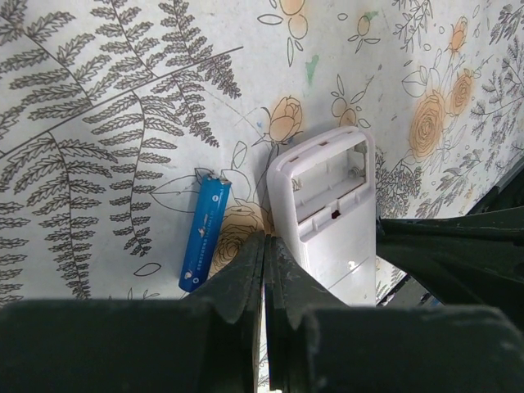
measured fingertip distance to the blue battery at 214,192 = 4.0 cm
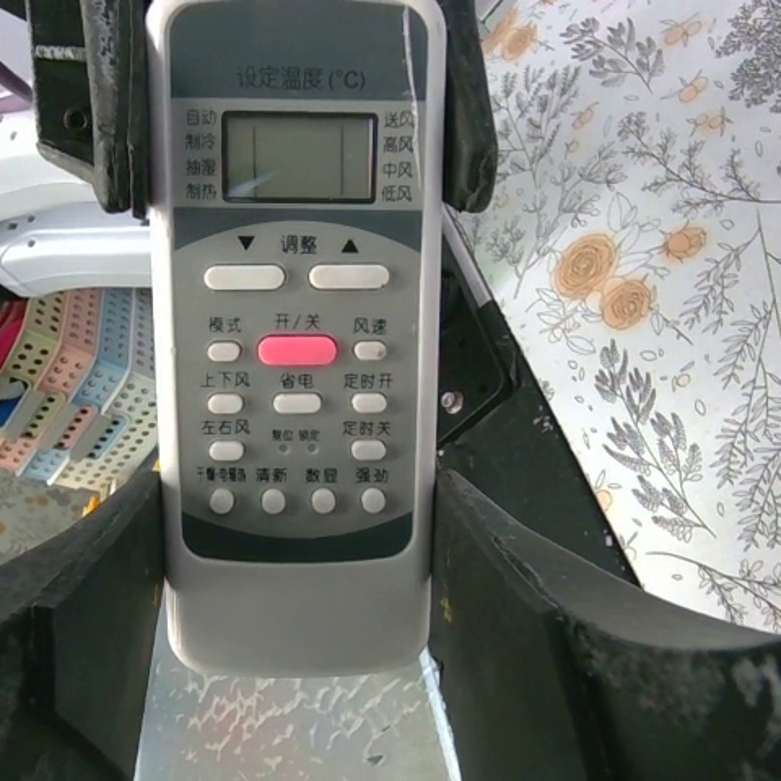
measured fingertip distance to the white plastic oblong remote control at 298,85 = 7.8 cm
